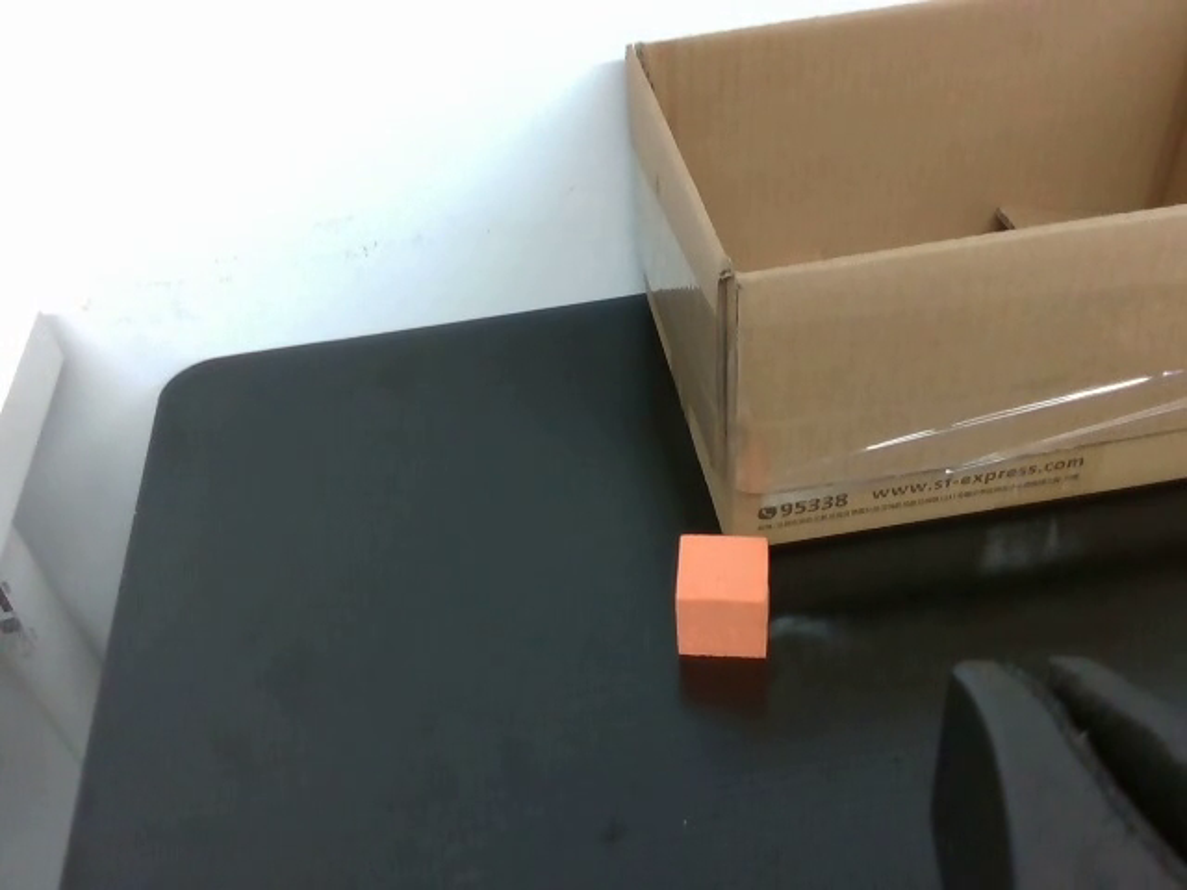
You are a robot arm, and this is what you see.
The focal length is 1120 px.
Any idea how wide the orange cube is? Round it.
4 cm
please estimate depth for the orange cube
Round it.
45 cm
